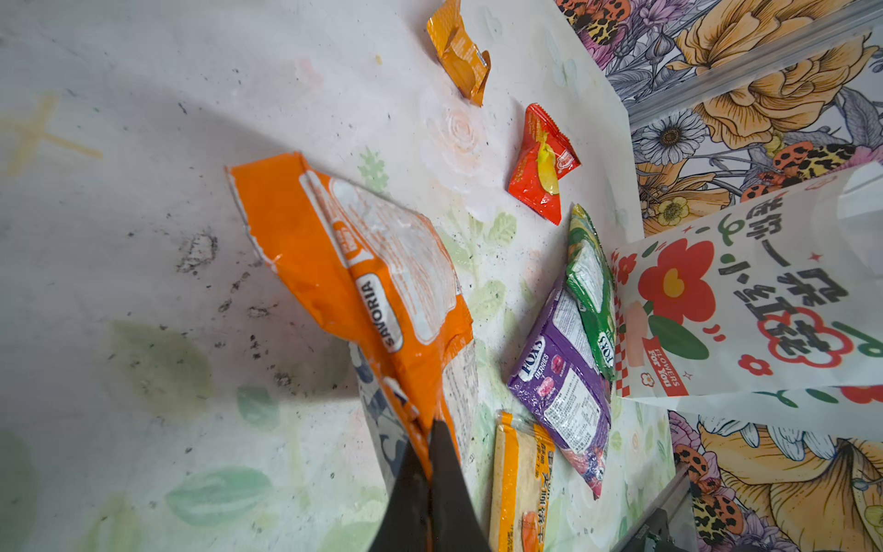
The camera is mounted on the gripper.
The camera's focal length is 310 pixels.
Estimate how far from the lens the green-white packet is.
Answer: 12.4 in.
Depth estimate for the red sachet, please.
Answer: 12.2 in.
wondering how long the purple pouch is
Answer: 6.3 in.
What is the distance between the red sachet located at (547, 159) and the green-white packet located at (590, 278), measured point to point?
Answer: 4.7 in.
